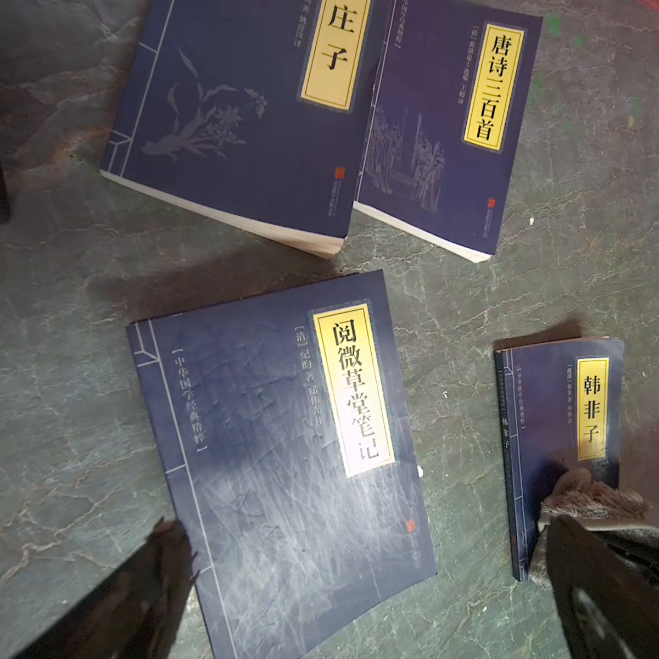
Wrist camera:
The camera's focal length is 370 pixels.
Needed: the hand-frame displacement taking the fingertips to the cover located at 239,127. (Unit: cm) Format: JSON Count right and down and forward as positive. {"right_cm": -7.5, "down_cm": -8.8, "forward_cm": 17.7}
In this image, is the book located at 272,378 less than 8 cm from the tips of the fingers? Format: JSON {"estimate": false}
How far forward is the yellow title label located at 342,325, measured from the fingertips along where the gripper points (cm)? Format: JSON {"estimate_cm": 11.7}
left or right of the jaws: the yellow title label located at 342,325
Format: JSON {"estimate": "left"}
